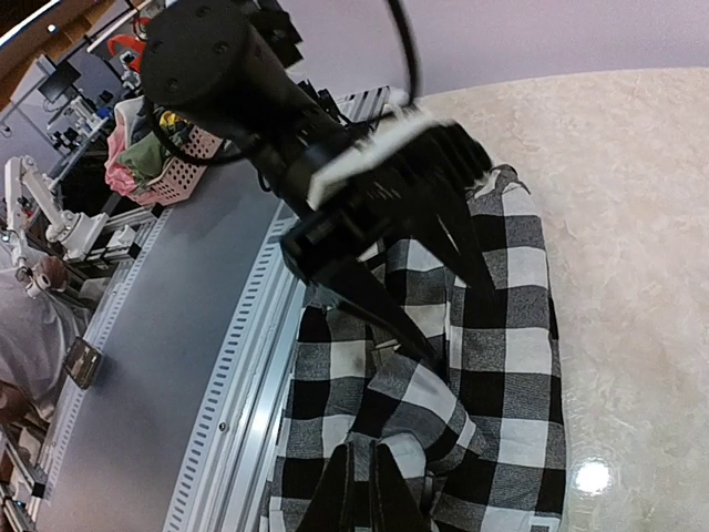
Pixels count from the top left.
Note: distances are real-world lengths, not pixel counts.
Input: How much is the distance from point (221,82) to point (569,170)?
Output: They're about 39.4 centimetres apart.
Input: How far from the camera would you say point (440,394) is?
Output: 26.8 centimetres or so.
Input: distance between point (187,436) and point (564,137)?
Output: ~59.9 centimetres
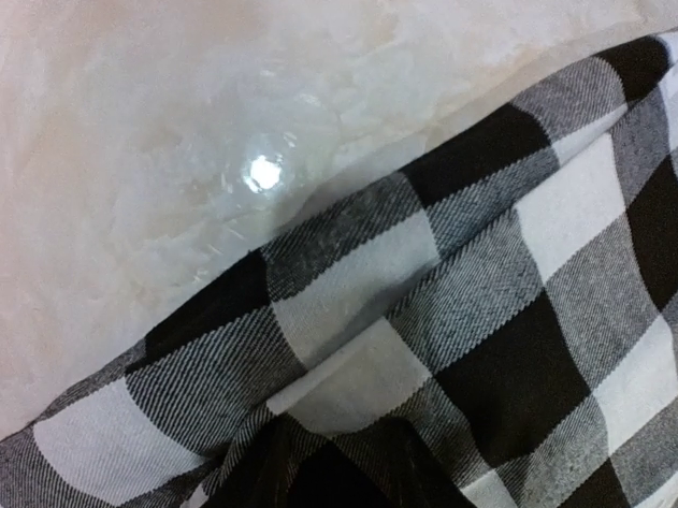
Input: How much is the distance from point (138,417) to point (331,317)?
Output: They're about 5.4 centimetres apart.
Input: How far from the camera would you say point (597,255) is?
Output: 8.2 centimetres or so.
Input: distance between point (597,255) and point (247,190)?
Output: ~9.4 centimetres
